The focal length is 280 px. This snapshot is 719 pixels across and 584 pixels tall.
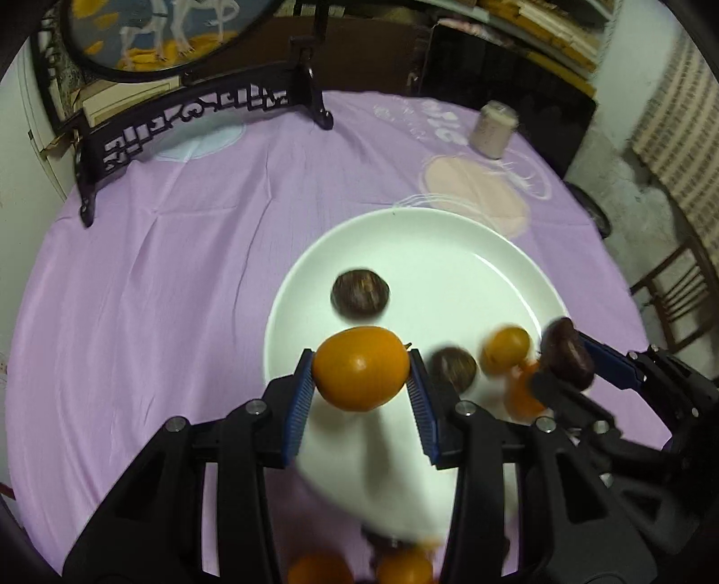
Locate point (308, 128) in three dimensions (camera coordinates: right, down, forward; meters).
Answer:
(-0.076, -0.234, 0.359)

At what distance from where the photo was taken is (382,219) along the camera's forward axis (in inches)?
8.82

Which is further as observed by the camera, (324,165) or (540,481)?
(324,165)

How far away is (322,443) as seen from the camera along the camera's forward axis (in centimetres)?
14.3

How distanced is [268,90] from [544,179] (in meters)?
0.482

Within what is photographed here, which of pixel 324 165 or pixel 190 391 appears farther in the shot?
pixel 324 165

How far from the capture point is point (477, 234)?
240 mm

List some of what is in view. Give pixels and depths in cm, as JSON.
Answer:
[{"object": "white plate", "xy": [450, 234], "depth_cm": 24.1}]

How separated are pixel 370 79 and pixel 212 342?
3.467 ft

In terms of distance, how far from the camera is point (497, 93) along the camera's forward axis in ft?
4.742

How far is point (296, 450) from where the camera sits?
2.93 inches

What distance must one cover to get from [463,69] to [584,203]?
1.703 m

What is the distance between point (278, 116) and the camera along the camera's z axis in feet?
1.214

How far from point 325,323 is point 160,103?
35.7 cm

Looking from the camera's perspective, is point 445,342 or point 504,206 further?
point 504,206

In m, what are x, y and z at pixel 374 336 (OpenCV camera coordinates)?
(0.006, 0.020, 0.109)

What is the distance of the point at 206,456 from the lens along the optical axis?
62 millimetres

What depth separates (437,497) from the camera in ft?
0.457
